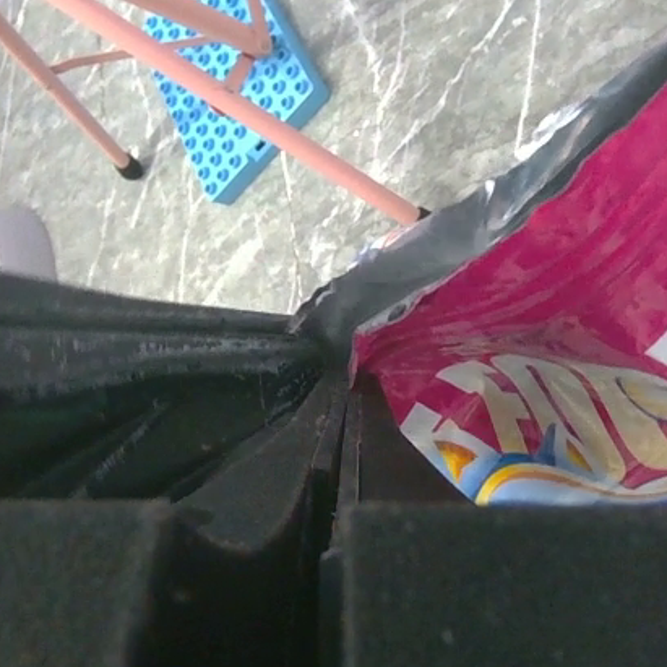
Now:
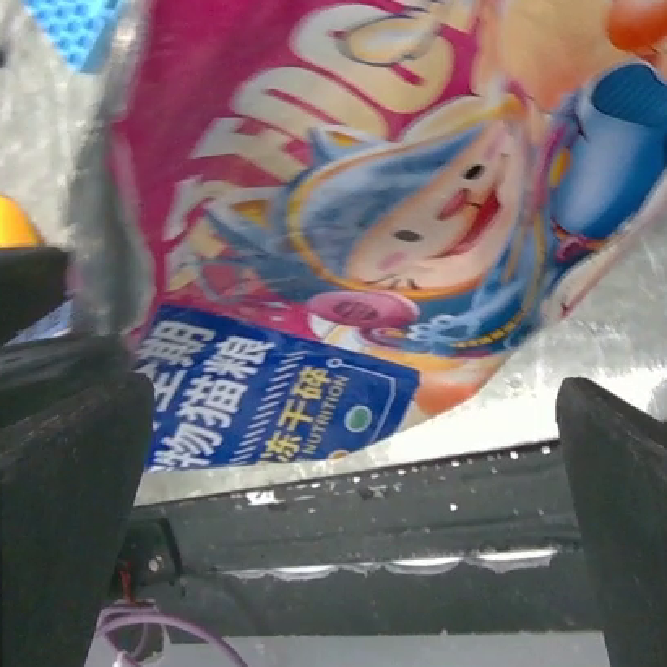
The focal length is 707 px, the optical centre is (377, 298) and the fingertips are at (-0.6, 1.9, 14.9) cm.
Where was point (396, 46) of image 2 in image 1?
out of view
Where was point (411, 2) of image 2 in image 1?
out of view
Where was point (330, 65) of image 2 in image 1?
[600, 391]
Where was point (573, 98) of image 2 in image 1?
out of view
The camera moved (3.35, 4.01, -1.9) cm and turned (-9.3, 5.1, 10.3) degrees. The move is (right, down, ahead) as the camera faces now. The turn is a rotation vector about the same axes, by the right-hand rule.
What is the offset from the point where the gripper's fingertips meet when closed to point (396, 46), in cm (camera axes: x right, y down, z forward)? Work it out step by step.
Same point in image 1: out of view, so can't triangulate
Depth by eye ≈ 13.6 cm
Right of the camera = (x - centre x) × depth / focal length = (396 - 377) × 13.6 / 707 = 0.4 cm
Down from the camera = (y - centre y) × depth / focal length = (46 - 298) × 13.6 / 707 = -4.8 cm
From the fingertips = (right, down, depth) - fingertips = (0.4, -4.8, 13.6) - (-0.6, 1.9, 14.9) = (1.0, -6.7, -1.3) cm
Is that point where the fingertips would close? no
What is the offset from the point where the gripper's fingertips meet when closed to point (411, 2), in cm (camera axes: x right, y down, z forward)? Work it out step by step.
Same point in image 1: out of view, so can't triangulate
Depth by eye ≈ 13.0 cm
Right of the camera = (x - centre x) × depth / focal length = (411 - 377) × 13.0 / 707 = 0.6 cm
Down from the camera = (y - centre y) × depth / focal length = (2 - 298) × 13.0 / 707 = -5.4 cm
From the fingertips = (right, down, depth) - fingertips = (0.6, -5.4, 13.0) - (-0.6, 1.9, 14.9) = (1.2, -7.3, -1.9) cm
Is that point where the fingertips would close? no
